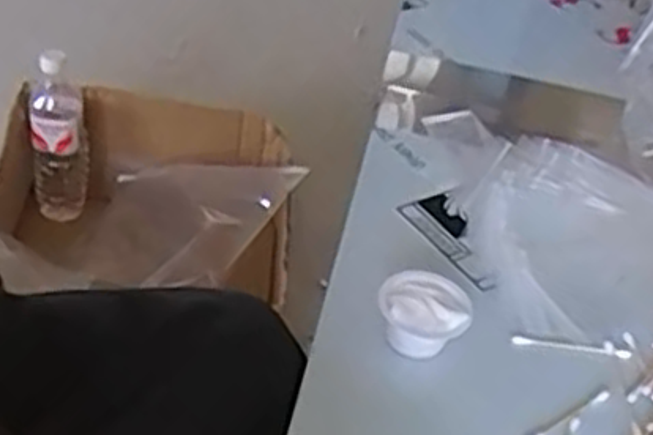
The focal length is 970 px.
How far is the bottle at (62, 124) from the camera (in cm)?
126.8
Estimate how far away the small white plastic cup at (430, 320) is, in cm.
58.0
